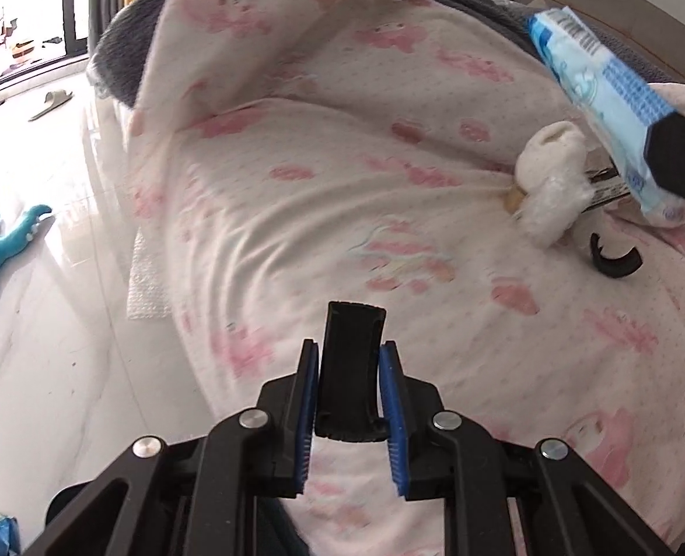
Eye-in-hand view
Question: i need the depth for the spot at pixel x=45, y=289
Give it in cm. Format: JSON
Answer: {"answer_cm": 57.9}

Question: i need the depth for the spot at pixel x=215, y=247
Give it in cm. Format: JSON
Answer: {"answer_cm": 22.2}

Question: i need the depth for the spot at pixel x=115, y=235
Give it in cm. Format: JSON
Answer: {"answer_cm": 70.6}

